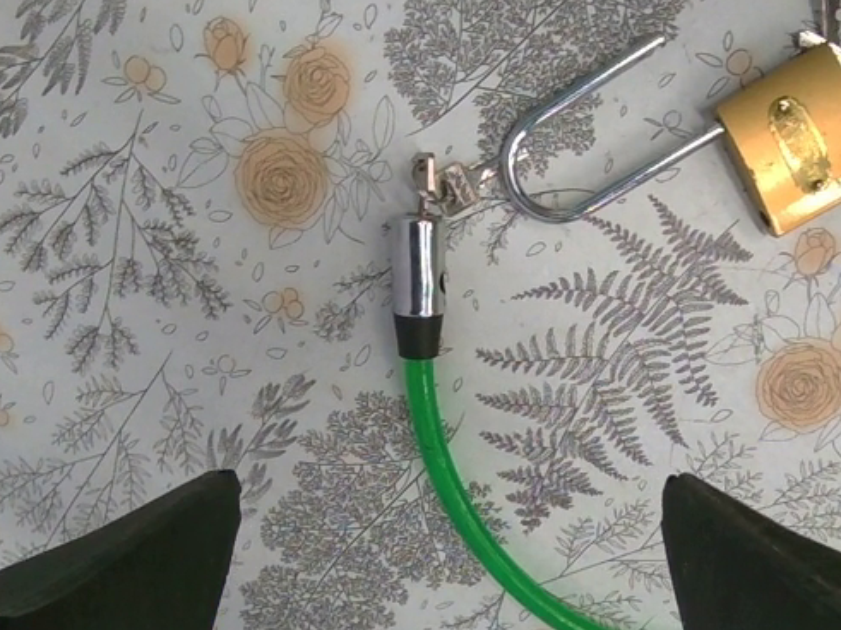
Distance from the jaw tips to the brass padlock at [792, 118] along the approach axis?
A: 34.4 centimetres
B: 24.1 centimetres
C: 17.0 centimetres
C: 17.0 centimetres
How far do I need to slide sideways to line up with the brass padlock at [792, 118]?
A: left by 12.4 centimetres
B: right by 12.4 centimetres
B: right by 12.4 centimetres
